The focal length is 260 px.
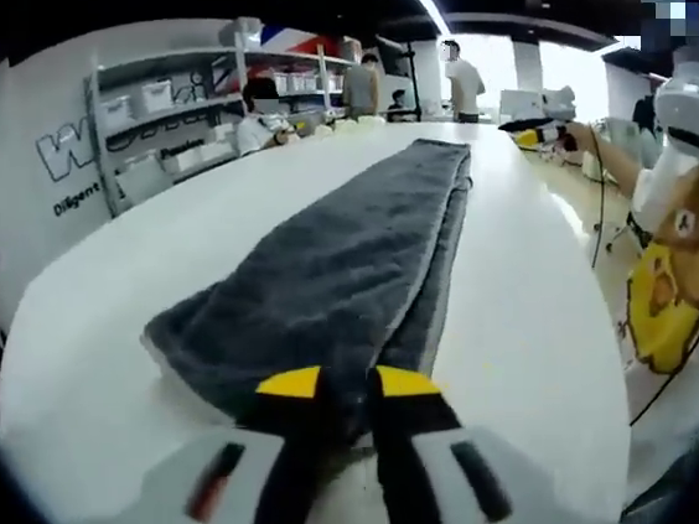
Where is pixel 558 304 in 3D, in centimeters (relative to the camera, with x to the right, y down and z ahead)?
(15.3, 3.4, 14.5)

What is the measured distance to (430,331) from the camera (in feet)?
0.492

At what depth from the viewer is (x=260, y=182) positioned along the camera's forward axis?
0.551m

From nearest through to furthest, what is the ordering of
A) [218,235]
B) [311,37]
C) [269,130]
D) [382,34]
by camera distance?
[218,235]
[269,130]
[311,37]
[382,34]

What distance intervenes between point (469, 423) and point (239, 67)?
2871 millimetres

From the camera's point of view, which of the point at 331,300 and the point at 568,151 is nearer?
the point at 331,300

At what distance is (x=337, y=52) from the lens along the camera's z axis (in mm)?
4092

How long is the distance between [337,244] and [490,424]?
0.177m

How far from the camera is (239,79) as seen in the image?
6.311 feet

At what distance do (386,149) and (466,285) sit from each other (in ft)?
2.037

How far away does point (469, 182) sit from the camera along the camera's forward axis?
36.1 cm

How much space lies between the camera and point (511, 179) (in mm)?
383

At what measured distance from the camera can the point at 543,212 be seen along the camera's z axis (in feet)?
0.871

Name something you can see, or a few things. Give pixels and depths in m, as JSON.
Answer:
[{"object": "towel", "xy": [340, 262], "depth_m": 0.203}]

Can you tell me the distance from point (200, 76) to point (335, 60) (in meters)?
2.254

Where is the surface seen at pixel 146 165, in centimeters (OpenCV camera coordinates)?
(-123.3, -55.7, 113.4)

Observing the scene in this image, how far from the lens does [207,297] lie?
16.3cm

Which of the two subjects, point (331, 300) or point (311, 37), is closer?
point (331, 300)
